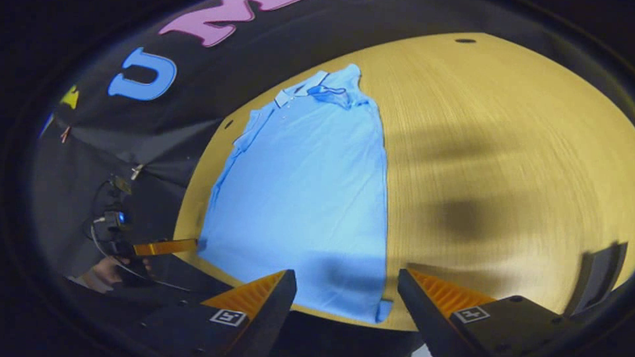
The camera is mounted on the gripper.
The camera is separated from the point at column 201, row 264 by 14.0 inches.
The Euclidean distance from the point at column 457, row 231 to the point at column 218, row 78 measures 35.0 inches.
The distance between the lens and the point at column 251, row 169 is 15.1 inches.
Measured from the camera, the closer of the point at column 457, row 231 and the point at column 443, row 88 is the point at column 457, row 231.
